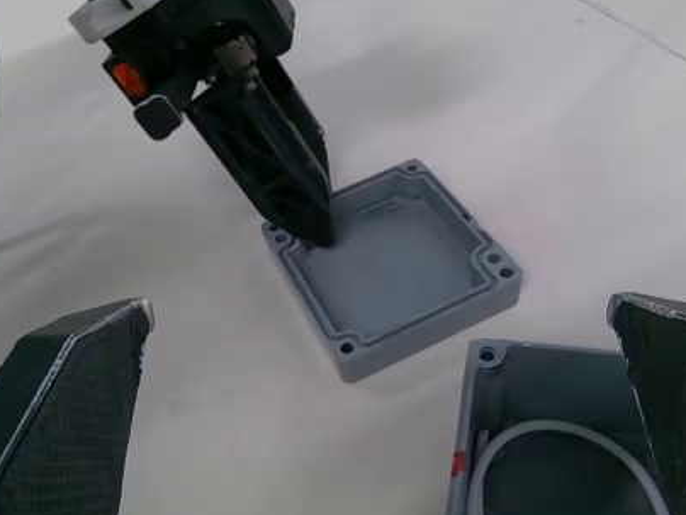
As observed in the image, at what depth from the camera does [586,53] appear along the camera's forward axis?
1.078 feet

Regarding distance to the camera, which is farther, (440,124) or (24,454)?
(440,124)

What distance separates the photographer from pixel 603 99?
30.2 cm

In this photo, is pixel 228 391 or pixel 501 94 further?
pixel 501 94

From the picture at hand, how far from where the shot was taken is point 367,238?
26.0 centimetres

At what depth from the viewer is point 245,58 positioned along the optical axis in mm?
207

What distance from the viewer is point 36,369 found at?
0.07 metres

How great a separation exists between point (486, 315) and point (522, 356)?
0.07 metres

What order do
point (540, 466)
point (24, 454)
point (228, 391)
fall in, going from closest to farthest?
point (24, 454) < point (540, 466) < point (228, 391)

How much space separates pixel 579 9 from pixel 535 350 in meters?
0.26

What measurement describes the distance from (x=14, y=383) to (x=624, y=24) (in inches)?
13.79

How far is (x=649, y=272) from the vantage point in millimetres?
234

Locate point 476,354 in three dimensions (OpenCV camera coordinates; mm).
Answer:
(32, 23, 161)

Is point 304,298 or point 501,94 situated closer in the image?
point 304,298

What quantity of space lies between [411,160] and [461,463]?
0.478 feet

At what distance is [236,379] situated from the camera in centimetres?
23.0

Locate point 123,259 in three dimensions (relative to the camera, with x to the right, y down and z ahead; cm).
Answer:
(-9.2, 0.1, 27.8)

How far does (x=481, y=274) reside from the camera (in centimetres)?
23.6

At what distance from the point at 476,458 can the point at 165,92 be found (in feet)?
0.46

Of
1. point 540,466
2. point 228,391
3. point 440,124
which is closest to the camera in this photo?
point 540,466

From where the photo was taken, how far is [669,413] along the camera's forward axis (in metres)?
0.09

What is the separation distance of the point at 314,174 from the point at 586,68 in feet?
0.53

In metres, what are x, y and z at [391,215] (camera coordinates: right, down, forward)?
(0.019, -0.017, 0.266)
